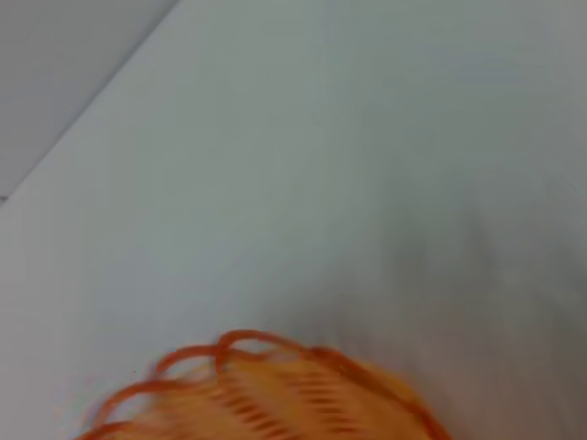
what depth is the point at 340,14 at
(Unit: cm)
29.3 centimeters
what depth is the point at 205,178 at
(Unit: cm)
35.4 centimeters
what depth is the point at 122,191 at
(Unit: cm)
41.5 centimeters
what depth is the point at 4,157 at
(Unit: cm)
48.8 centimeters
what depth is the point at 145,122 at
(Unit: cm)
40.6 centimeters
